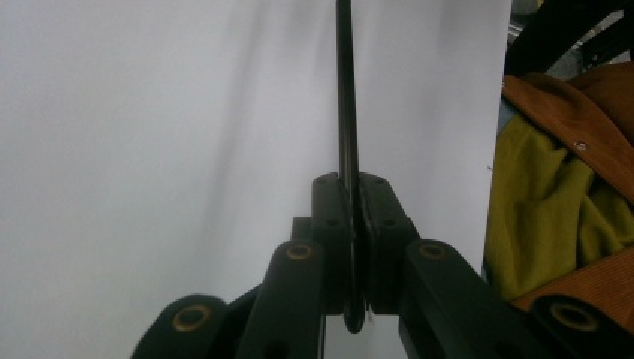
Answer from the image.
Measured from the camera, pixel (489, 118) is 8in away.
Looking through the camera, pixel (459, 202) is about 7in away.
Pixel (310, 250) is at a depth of 3in.
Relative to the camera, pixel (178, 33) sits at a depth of 7in.
